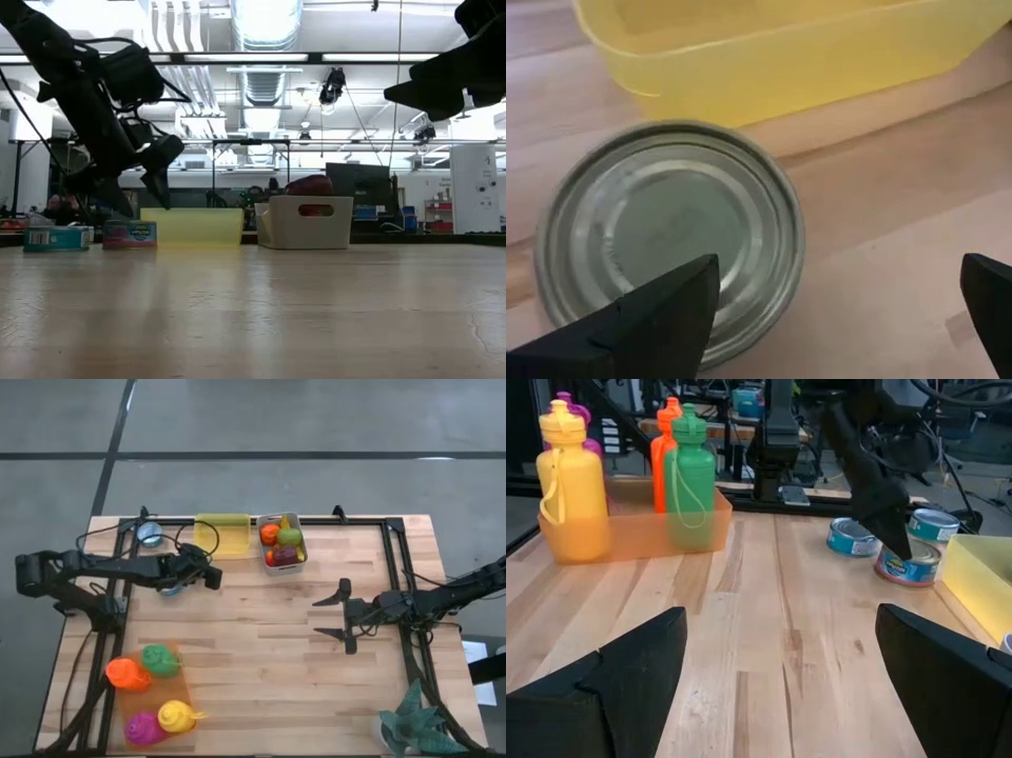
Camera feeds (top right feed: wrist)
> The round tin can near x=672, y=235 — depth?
12.0 centimetres
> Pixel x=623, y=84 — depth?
13.1 centimetres
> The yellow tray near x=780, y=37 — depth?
12.2 centimetres
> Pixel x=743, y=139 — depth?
13.2 centimetres
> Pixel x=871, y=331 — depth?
15.5 centimetres
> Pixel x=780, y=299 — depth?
11.9 centimetres
